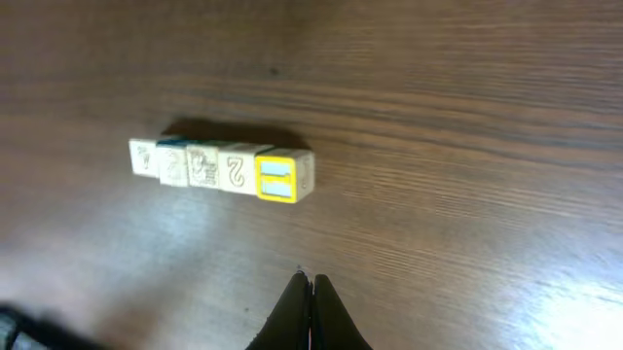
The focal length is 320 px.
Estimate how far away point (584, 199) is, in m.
0.166
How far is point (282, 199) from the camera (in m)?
0.207
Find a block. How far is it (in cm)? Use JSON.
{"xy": [284, 165], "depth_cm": 20.1}
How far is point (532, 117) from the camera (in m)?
0.167
